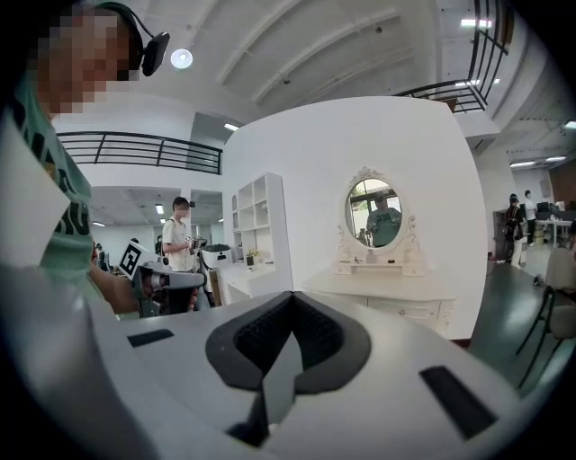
The depth at point (301, 269) is 1.62 m.
The distance between the lens and point (283, 216) is 1.77 m.
In this image, the depth of point (201, 210) is roughly 3.58 m.
The distance between the lens and point (286, 149) is 1.77 m.
The real-world distance between point (375, 285) and point (281, 181) is approximately 1.62 m.
Compared with point (375, 285), point (230, 138) is farther from the lens by 2.41 m.
Point (201, 210) lies at a distance from point (230, 138) of about 2.20 m.
Seen from the camera, point (281, 181) lies at a depth of 1.84 m.
